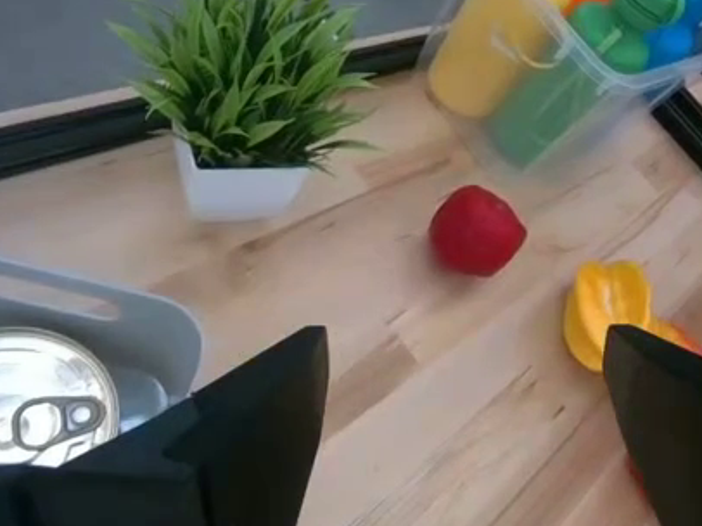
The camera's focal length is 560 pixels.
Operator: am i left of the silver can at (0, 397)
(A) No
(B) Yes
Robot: A
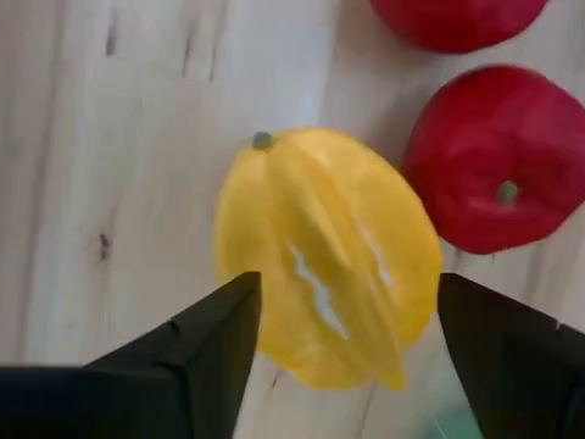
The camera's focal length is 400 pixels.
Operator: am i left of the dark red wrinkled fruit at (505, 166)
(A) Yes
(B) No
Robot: A
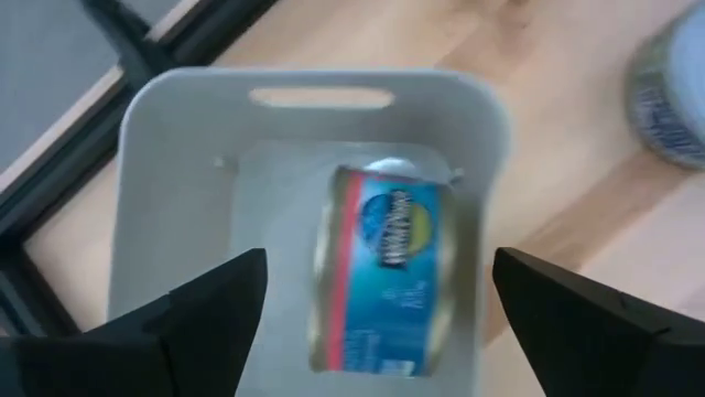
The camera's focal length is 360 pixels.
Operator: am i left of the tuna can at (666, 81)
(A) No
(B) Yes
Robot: B
